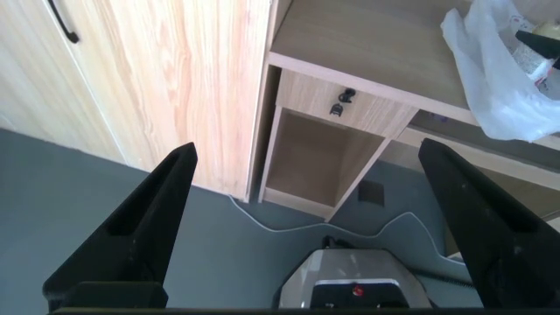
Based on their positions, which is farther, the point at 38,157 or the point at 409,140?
the point at 38,157

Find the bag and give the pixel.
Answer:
(490,79)

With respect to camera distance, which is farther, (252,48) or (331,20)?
(331,20)

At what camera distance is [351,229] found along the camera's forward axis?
1.118 m

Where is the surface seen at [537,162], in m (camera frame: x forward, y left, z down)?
(0.630, -0.581, -0.007)

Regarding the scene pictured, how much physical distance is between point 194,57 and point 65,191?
82.5cm

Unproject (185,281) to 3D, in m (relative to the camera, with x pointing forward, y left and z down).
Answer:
(0.937, 0.312, 0.386)

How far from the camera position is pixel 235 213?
1.089 meters

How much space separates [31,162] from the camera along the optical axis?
3.529 feet

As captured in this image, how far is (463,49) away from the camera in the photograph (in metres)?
0.575

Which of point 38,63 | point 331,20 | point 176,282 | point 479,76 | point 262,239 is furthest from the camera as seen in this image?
point 262,239

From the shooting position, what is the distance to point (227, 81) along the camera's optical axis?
0.616 meters

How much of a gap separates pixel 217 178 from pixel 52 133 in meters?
0.610

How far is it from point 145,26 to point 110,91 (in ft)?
0.855

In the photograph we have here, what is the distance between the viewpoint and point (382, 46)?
0.609 m

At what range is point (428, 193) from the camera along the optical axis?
1.260 meters

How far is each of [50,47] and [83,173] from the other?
570mm

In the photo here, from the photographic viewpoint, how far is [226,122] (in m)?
0.726
